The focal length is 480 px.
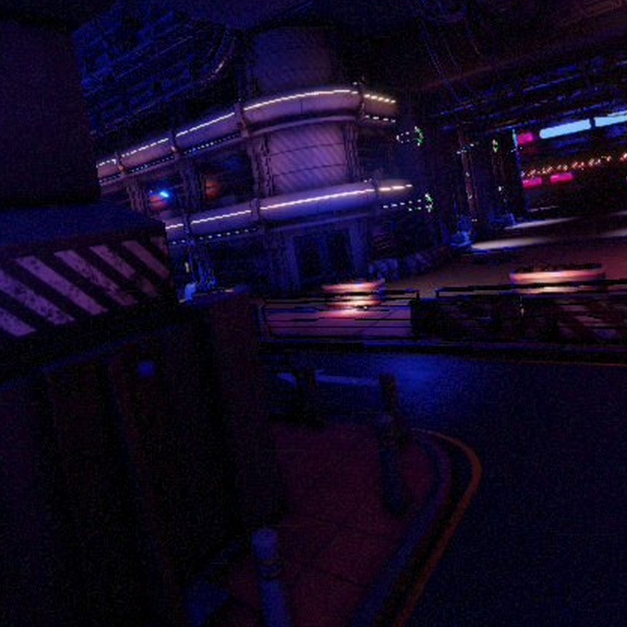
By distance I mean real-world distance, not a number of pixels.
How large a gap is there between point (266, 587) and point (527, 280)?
12.8 m

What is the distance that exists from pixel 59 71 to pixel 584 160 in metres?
73.8

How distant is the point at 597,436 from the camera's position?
7522 millimetres

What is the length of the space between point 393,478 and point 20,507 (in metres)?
3.80

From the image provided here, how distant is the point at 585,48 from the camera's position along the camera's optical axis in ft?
78.5

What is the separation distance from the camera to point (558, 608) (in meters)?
4.82

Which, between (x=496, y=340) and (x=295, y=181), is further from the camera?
(x=295, y=181)

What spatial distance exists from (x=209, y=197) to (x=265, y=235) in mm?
5028

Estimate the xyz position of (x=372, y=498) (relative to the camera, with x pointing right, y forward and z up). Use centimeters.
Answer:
(65, 628, -215)

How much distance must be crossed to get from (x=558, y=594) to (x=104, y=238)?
5.29 m

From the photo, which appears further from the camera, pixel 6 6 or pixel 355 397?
pixel 355 397

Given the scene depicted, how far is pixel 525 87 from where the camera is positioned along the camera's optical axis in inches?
1046

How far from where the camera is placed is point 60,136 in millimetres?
4572

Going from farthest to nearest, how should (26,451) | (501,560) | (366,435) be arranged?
(366,435) > (501,560) > (26,451)

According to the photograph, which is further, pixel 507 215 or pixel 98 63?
pixel 507 215

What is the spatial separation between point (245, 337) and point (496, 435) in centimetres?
435

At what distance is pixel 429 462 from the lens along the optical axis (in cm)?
695

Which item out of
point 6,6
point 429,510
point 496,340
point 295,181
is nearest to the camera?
point 6,6

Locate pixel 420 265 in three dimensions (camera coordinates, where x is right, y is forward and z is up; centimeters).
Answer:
(491, 2351, 244)

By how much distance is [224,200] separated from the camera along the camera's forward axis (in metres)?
24.2

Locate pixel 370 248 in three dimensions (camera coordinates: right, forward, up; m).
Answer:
(2.76, 24.50, 3.39)

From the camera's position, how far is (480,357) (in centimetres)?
1136

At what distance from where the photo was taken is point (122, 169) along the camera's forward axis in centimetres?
2667
